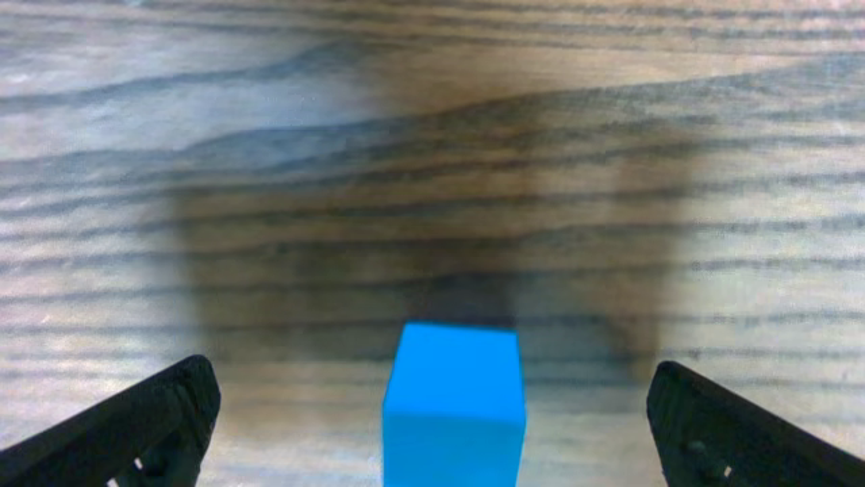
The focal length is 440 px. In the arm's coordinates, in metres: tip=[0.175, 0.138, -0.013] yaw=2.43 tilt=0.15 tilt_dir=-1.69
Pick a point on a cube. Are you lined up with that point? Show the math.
Cube: pixel (453, 414)
Spot straight below the gripper: (431, 384)
Gap right in the picture ≈ 0.006 m
Gap up in the picture ≈ 0.010 m (measured in the arm's xy plane; from this camera angle, the point appears below the landing spot)
Picture right, in the arm's axes = (cos(yaw), sin(yaw)) = (cos(2.43), sin(2.43)) = (-0.757, 0.653)
Picture up, in the arm's axes = (-sin(yaw), cos(yaw)) = (-0.653, -0.757)
Move = gap right × picture right + gap up × picture up = 0.006 × (-0.757, 0.653) + 0.010 × (-0.653, -0.757) = (-0.011, -0.004) m
Target = tip + move = (0.175, 0.138) + (-0.011, -0.004) = (0.164, 0.134) m
Length of the move = √((-0.011)² + (-0.004)²) = 0.012 m
Lined up (within 0.02 m)? 0.012 < 0.02, so yes
